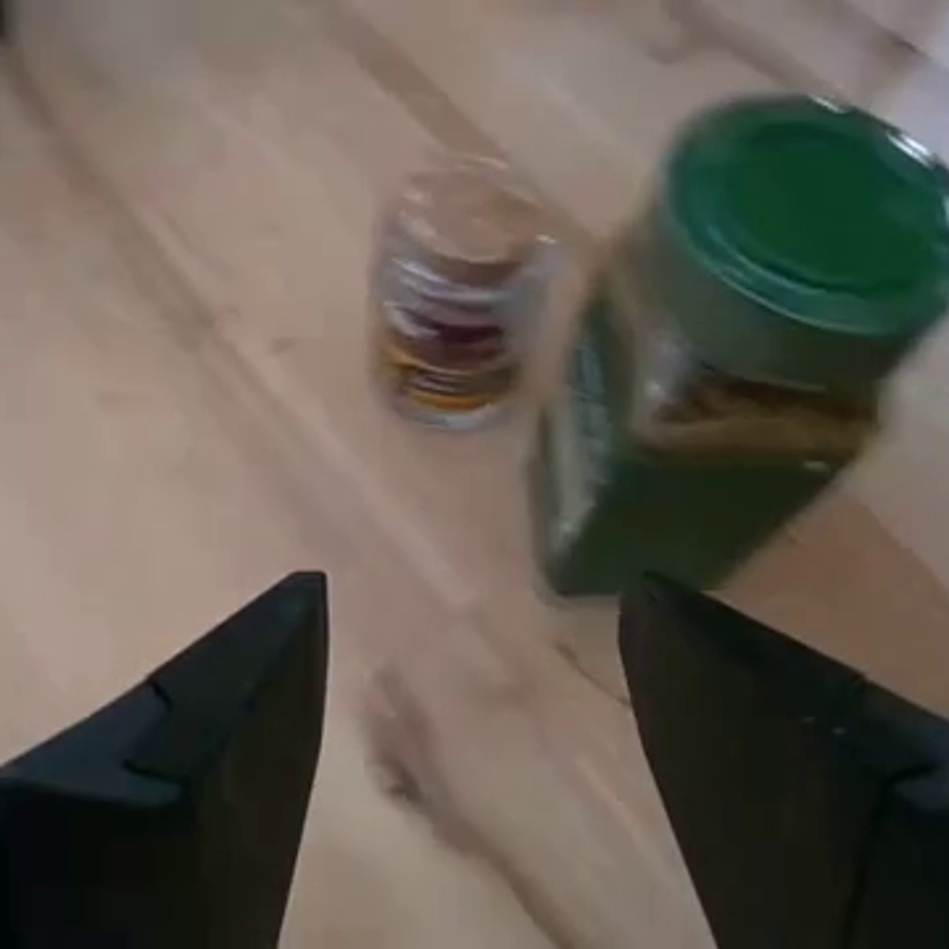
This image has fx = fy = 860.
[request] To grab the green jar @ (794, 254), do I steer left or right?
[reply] right
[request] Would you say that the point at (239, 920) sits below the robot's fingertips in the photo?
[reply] yes
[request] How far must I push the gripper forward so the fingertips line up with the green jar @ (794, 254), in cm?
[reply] about 2.0 centimetres
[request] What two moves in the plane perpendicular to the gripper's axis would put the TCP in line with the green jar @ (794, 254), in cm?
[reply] 4.2 centimetres right; 4.3 centimetres up
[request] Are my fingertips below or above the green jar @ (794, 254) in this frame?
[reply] below
